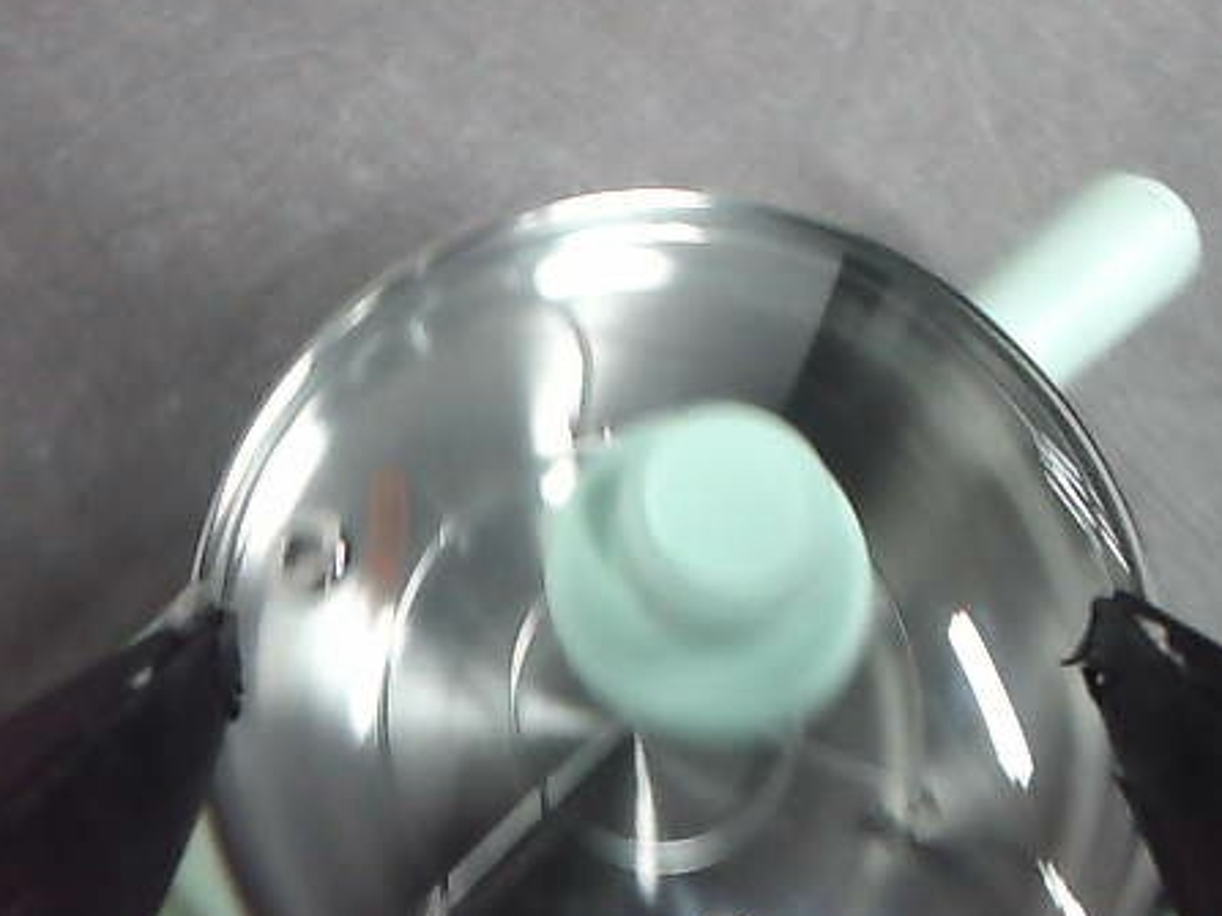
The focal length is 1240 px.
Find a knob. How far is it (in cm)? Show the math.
Position in the image: (709, 564)
Opposite edges: (630, 426), (784, 734)
Apparent size = sqrt((784 - 630)^2 + (734 - 426)^2) = 344 px
Actual size ≈ 5.0 cm
Depth = focal length * actual size / apparent size = 1240 * 5.0 / 344 = 18.0 cm
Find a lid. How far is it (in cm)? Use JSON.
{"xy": [425, 507], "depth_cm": 22.4}
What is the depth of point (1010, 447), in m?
0.226
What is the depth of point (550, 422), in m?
0.236
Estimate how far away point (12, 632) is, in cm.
32.7
